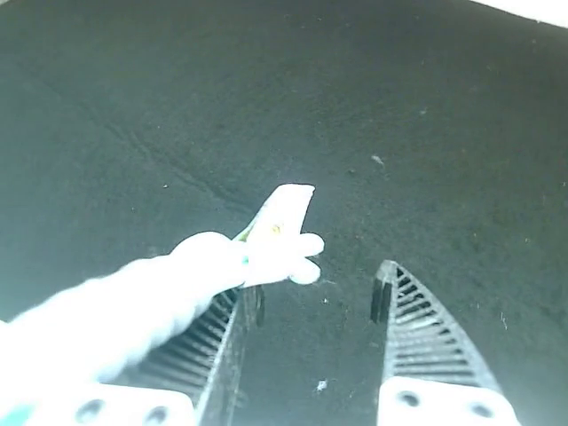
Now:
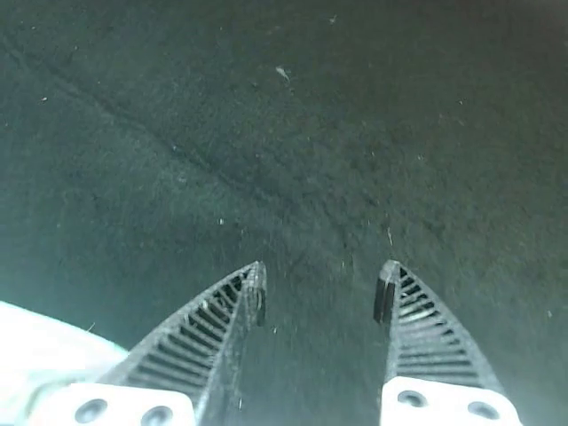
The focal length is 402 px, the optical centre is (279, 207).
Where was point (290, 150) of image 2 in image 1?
[389, 231]
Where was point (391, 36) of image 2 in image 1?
[483, 124]
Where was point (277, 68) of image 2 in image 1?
[372, 156]
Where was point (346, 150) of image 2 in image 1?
[447, 231]
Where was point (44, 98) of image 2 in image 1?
[165, 186]
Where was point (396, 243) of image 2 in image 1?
[509, 328]
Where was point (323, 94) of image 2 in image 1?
[419, 178]
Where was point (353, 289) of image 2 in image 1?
hidden
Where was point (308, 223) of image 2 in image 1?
hidden
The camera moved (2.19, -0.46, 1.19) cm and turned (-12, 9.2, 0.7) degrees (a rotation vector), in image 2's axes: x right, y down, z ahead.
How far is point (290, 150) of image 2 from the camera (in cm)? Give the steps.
Same point in image 1: (389, 231)
Lens distortion: small
Corrected for the turn = (389, 231) rotated by (12, -9.2, -0.7) degrees = (322, 146)
Parallax in x = 322 - 290 = 32 px
Pixels from centre = 322 - 279 = 43 px
Depth = (focal length * move right - pixels from centre * move ahead) / parallax = (402 * 2.19 - 43 * 1.19) / 32 = (880.38 - 51.17) / 32 = 829.21 / 32 = 25.9 cm
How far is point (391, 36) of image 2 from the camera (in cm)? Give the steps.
Same point in image 1: (483, 124)
Lens distortion: small
Corrected for the turn = (483, 124) rotated by (12, -9.2, -0.7) degrees = (416, 38)
Parallax in x = 416 - 391 = 25 px
Pixels from centre = 416 - 279 = 137 px
Depth = (focal length * move right - pixels from centre * move ahead) / parallax = (402 * 2.19 - 137 * 1.19) / 25 = (880.38 - 163.03) / 25 = 717.35 / 25 = 28.7 cm
